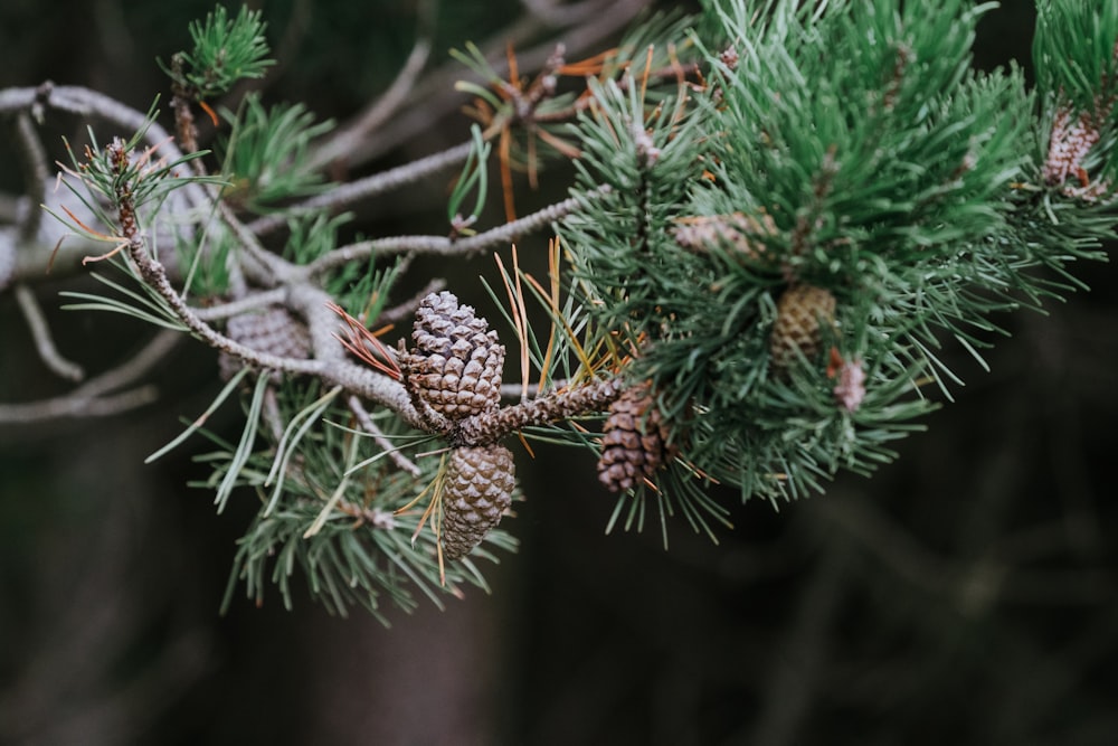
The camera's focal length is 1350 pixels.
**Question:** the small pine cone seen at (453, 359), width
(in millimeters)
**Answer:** 33

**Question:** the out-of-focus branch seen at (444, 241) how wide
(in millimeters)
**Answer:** 7

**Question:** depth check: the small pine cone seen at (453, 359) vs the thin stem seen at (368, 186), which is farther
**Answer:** thin stem

